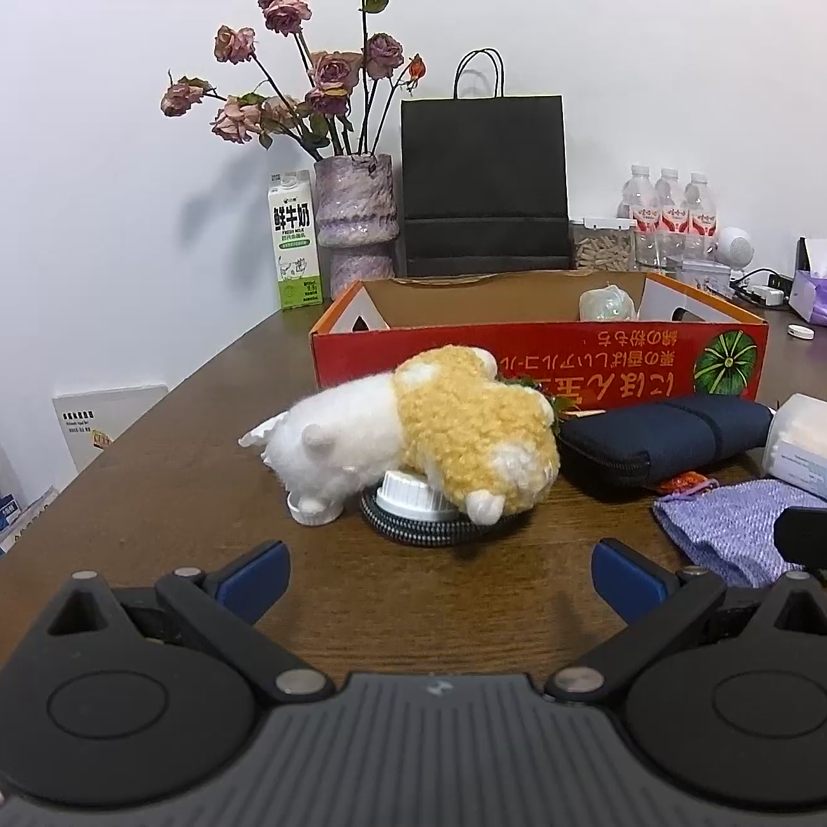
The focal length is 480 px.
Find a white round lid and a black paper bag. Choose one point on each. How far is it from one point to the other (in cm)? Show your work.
White round lid: at (404, 495), depth ≈ 21.5 cm
Black paper bag: at (485, 205), depth ≈ 67.4 cm
Difference in the image plane ≈ 38.1 cm
Depth difference = 67.4 − 21.5 = 45.9 cm
Straight-line distance = √(difference in the image plane² + depth difference²) = √(38.1² + 45.9²) = 59.7 cm
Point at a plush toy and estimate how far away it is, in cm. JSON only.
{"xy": [439, 417], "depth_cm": 19.8}
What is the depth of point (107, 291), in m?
0.847
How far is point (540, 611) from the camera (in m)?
0.178
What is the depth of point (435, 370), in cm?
22.3
